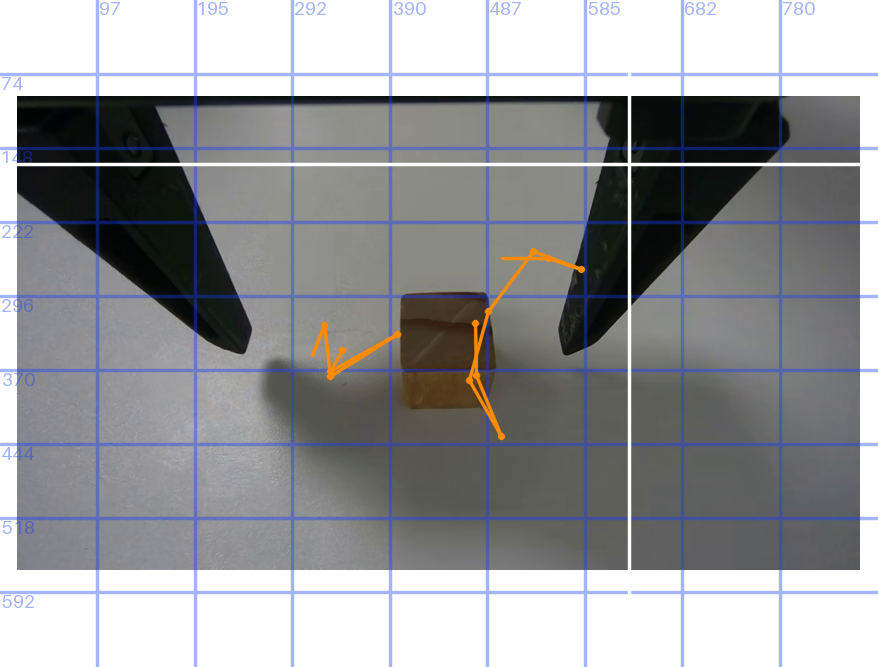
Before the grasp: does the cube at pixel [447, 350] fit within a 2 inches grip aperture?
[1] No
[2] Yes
[2]

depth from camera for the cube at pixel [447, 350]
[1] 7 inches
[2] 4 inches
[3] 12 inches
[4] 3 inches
[2]

